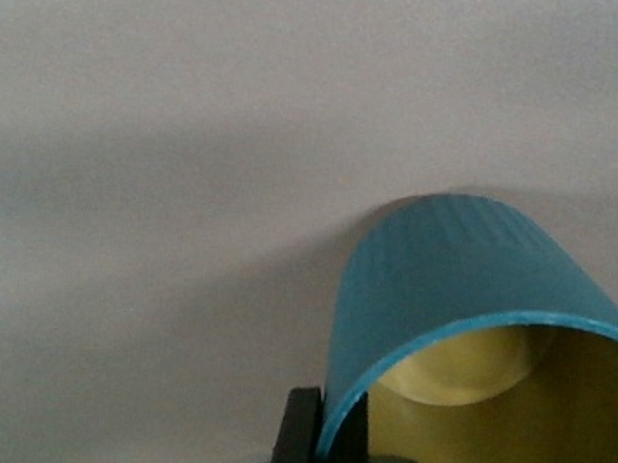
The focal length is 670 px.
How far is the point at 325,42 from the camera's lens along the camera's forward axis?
0.201 metres

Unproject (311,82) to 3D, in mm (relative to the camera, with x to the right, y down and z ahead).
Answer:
(1, -46, 205)

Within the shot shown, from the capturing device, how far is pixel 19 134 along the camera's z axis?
222 mm

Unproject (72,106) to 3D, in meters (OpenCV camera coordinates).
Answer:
(-0.074, -0.040, 0.216)

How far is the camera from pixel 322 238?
222 mm

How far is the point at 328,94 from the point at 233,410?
4.66 inches

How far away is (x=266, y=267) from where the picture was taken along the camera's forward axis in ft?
0.749

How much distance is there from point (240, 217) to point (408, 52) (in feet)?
0.249

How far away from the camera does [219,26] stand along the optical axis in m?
0.202

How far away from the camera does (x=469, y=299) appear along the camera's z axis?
0.424 ft

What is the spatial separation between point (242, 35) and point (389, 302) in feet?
0.332

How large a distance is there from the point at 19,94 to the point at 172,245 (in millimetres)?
67

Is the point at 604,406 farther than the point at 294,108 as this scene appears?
No

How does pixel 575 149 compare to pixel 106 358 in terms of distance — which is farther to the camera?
pixel 106 358

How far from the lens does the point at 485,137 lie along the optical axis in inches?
8.11

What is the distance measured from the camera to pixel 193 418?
0.823ft

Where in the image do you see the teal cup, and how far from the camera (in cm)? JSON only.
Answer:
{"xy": [509, 314], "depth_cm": 12.1}

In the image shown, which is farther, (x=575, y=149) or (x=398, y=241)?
(x=575, y=149)
